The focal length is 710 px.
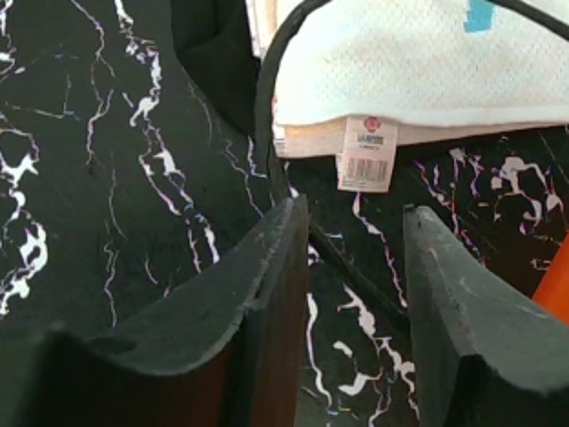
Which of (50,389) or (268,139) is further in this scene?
(268,139)

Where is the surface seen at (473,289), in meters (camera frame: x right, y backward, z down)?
(0.026, -0.097, 0.010)

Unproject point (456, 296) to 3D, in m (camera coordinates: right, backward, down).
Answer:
(0.023, -0.094, 0.011)

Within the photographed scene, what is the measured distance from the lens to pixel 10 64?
0.46 m

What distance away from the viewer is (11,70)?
1.519 feet

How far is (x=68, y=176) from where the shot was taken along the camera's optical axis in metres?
0.45

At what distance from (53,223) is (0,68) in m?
0.11

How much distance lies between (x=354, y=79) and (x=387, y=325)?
0.14 metres

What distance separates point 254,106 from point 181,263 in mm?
100

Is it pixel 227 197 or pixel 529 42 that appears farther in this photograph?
pixel 227 197

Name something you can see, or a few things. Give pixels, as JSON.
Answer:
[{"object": "thin black cord", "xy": [272, 70]}]

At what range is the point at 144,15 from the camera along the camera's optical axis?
45.8 centimetres

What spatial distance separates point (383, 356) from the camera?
403 mm

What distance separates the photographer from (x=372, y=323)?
40.7 centimetres

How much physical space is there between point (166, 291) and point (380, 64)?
0.18 metres

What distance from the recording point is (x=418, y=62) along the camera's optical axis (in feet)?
1.31

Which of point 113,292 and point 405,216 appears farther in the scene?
point 113,292

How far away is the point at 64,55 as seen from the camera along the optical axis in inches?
18.11
